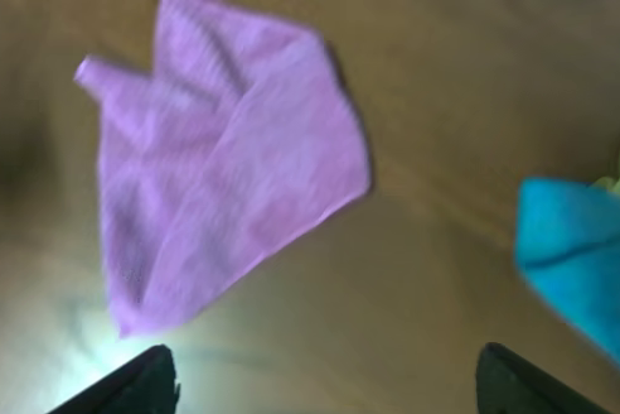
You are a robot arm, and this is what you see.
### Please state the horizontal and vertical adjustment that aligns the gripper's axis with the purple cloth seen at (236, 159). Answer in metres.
0.076 to the left, then 0.026 down

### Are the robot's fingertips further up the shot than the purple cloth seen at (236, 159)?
no

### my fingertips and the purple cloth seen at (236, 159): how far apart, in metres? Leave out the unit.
0.293

